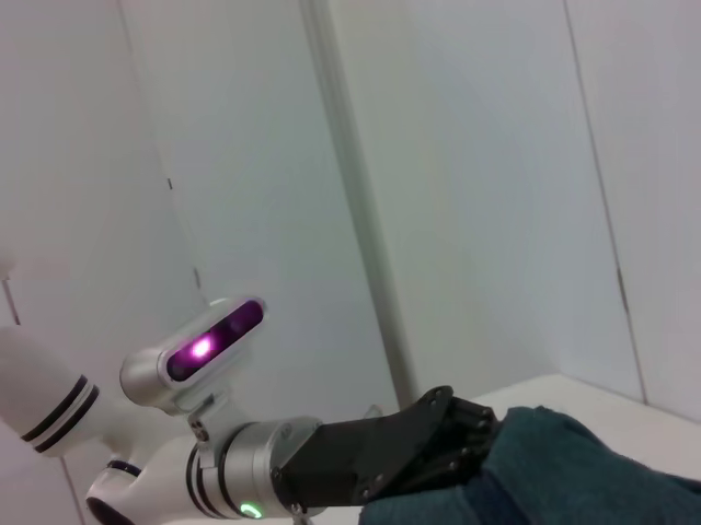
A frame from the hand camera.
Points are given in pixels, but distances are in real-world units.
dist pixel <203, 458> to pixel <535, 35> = 1.9 ft
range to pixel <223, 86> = 4.4 ft
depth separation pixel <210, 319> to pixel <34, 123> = 3.0 ft
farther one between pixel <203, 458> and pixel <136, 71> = Pixel <136, 71>
